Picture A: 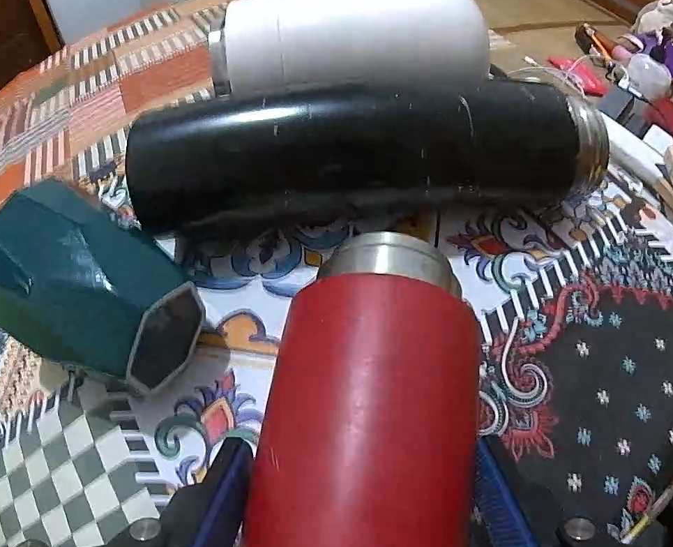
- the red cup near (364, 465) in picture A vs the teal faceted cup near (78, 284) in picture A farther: The teal faceted cup
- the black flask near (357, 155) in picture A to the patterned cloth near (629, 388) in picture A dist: 14.5 centimeters
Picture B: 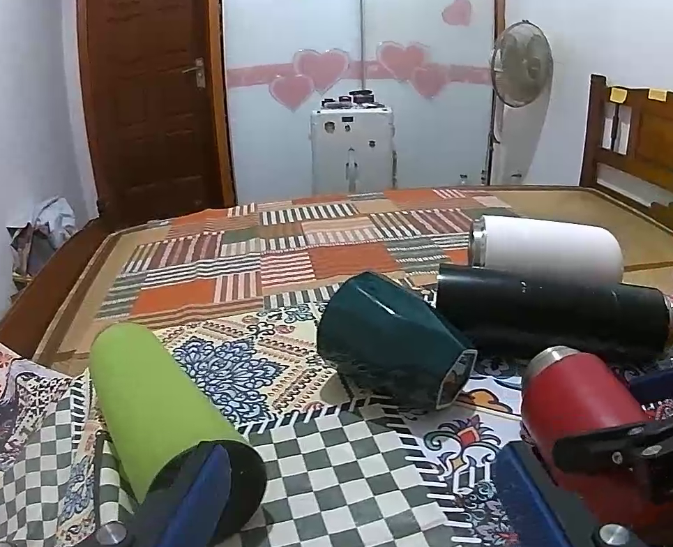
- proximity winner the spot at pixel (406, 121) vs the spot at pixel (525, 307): The spot at pixel (525, 307)
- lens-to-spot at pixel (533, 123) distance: 198.2 centimeters
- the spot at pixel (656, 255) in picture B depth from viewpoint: 98.3 centimeters
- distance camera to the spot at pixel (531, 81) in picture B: 168.8 centimeters
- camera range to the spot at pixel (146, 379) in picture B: 21.6 centimeters
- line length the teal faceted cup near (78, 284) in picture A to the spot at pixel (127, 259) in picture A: 1.9 centimeters
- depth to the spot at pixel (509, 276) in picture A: 17.8 centimeters
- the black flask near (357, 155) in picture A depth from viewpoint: 15.8 centimeters
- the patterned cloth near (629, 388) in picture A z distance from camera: 14.2 centimeters
